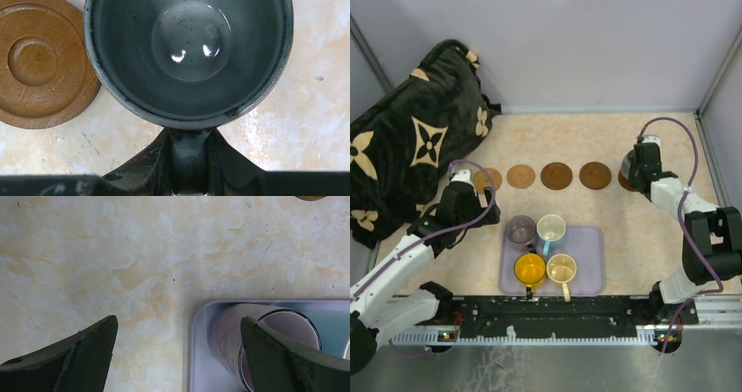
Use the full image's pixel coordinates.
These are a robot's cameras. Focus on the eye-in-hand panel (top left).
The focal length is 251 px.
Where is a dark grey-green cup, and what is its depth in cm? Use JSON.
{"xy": [189, 34], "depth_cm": 12.4}
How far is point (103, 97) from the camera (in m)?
0.21
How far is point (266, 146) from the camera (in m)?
0.21
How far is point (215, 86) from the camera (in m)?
0.12
